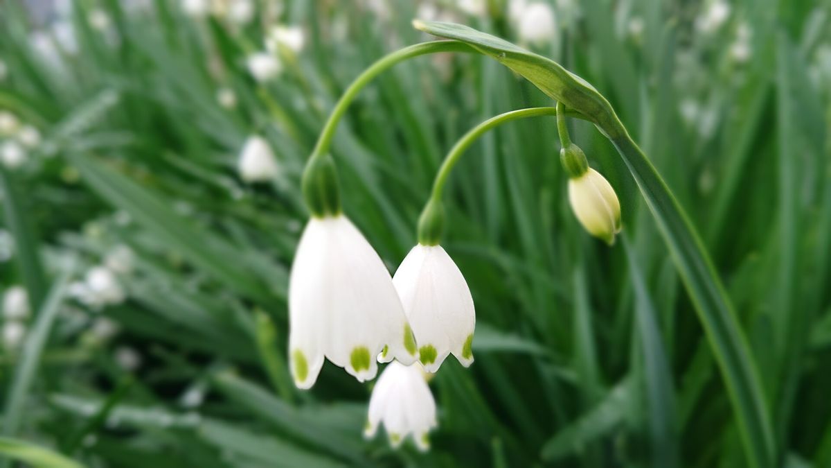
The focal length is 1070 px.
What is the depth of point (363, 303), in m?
0.130
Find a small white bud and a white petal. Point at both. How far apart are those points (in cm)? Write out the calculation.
Small white bud: at (595, 205), depth: about 13.8 cm
White petal: at (437, 305), depth: about 13.9 cm
Offset in the image plane: about 2.4 cm
Depth offset = 13.9 - 13.8 = 0.1 cm
Total distance = sqrt(offset in the image plane^2 + depth offset^2) = sqrt(2.4^2 + 0.1^2) = 2.4 cm
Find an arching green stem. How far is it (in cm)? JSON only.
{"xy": [370, 75], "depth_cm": 12.4}
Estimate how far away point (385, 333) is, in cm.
13.0
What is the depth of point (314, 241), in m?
0.130
